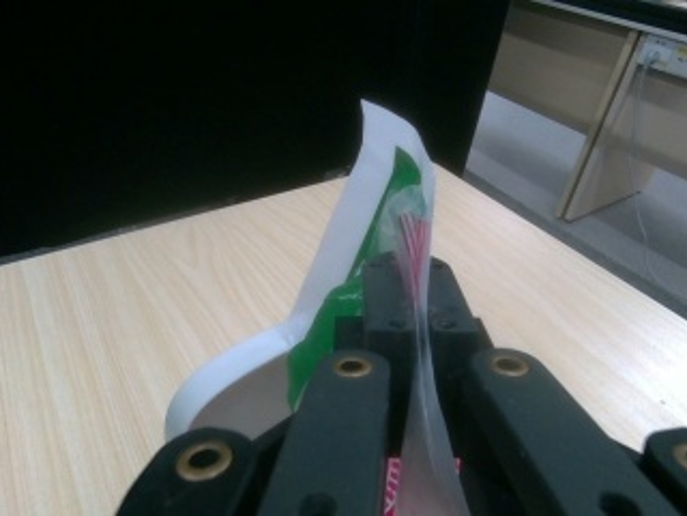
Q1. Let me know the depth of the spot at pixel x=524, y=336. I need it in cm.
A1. 39.4 centimetres

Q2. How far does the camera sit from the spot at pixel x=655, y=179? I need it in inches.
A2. 86.1 inches

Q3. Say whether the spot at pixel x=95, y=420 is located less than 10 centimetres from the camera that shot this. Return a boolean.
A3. false

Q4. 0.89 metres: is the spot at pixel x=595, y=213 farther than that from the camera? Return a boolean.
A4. true

